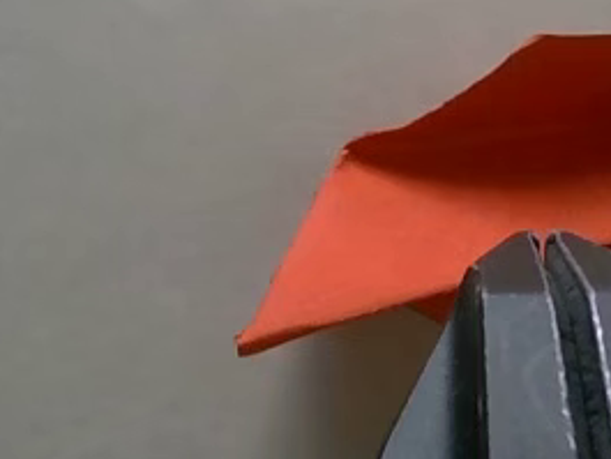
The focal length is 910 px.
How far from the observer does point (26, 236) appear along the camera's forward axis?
171 mm

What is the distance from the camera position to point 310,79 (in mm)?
211

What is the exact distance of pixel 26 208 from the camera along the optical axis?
17.5 cm

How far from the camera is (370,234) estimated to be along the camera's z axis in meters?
0.16

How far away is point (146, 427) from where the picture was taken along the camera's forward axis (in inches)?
6.14

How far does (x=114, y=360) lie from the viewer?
0.530 ft

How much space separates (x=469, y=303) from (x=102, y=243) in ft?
0.36

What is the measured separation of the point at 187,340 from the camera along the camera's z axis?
0.17 m

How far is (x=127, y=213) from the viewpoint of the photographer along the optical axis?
0.588 feet

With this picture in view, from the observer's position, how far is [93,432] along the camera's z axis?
153mm

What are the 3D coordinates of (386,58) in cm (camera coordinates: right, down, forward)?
(2.0, -4.2, 22.2)

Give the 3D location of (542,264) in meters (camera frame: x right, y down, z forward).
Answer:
(0.023, 0.003, 0.085)

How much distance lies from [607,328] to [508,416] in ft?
0.04

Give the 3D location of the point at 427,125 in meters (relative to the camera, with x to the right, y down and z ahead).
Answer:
(0.025, -0.021, 0.182)
